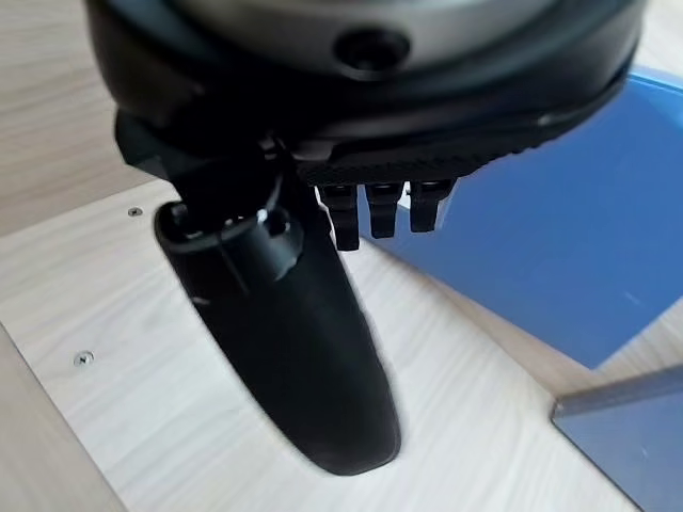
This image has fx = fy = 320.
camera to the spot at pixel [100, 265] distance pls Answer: Around 28.0 centimeters.
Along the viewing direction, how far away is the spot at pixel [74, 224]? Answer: Around 29.1 centimeters.
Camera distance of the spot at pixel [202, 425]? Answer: Around 24.4 centimeters.
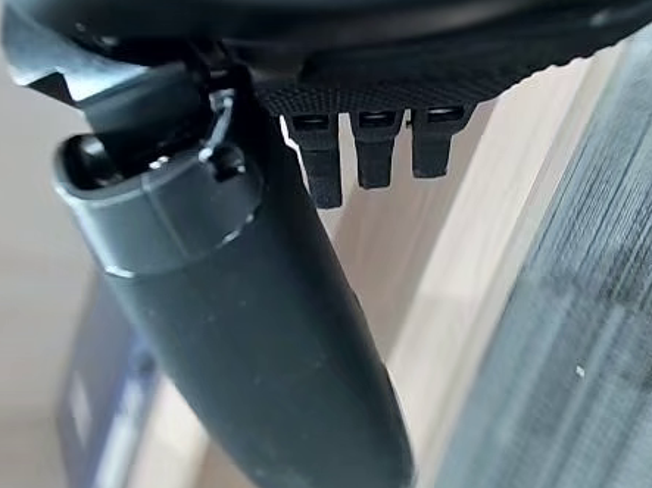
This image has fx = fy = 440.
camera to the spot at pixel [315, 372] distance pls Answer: Around 7.8 centimeters.
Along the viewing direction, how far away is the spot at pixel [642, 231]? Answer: Around 57.8 centimeters.
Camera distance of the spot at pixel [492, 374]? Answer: Around 69.3 centimeters.
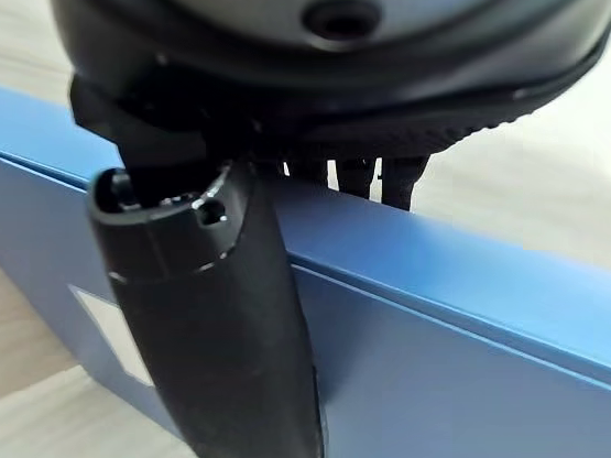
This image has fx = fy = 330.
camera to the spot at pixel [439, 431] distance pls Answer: Around 9.0 centimeters.
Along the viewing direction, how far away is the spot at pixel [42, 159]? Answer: Around 11.0 centimeters.
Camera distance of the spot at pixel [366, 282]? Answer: Around 7.6 centimeters.
